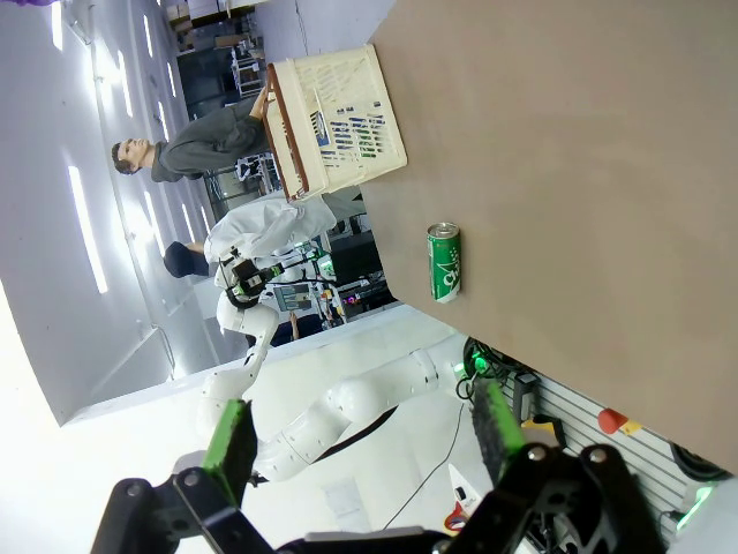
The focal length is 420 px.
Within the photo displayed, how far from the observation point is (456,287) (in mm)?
701

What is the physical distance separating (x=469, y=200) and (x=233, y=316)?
71.4 cm

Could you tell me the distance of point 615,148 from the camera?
309 mm

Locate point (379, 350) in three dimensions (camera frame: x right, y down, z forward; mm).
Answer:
(35, 218, 1382)

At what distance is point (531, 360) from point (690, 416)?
0.282 m

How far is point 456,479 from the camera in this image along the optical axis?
1.204 m

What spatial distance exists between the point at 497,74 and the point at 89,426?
5.254ft

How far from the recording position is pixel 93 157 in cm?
322.1

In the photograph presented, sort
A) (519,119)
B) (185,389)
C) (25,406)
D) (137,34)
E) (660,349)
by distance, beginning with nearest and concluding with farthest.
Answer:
(660,349)
(519,119)
(185,389)
(25,406)
(137,34)

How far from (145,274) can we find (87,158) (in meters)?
1.363

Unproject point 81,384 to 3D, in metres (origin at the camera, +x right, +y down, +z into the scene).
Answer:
(-1.936, 0.667, 2.250)

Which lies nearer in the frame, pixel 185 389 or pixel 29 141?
pixel 185 389

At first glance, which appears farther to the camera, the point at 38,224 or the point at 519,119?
the point at 38,224

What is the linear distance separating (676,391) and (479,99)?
1.343ft

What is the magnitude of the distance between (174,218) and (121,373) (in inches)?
114.61

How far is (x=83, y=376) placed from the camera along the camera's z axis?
2320 mm

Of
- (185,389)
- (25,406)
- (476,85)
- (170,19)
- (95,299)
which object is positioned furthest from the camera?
(170,19)

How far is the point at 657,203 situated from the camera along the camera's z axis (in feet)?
0.929

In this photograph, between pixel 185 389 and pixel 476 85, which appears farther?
pixel 185 389

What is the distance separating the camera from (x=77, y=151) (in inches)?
114.41

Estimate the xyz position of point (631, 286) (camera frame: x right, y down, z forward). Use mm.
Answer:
(250, 1, 342)

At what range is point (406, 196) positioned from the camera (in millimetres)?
832

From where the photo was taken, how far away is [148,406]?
1.235 metres
